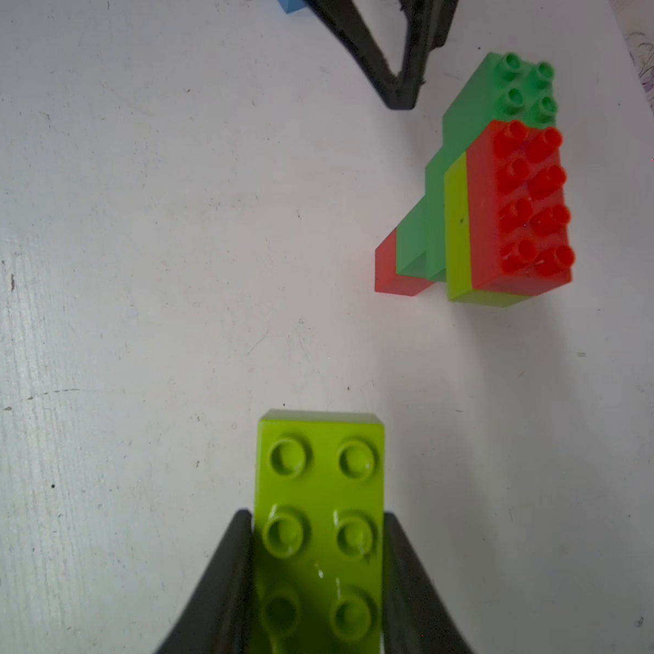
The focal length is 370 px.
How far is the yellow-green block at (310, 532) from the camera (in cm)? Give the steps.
Real size ≈ 3.0 cm
Endpoints: (254, 531), (382, 535)
Size in pixels = √((382 - 254)² + (535 - 531)²) = 128 px
Depth = focal length × real size / size in pixels = 370 × 3.0 / 128 = 8.7 cm
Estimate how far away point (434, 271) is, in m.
0.19
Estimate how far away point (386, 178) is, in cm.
29.7
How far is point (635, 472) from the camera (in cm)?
29.6
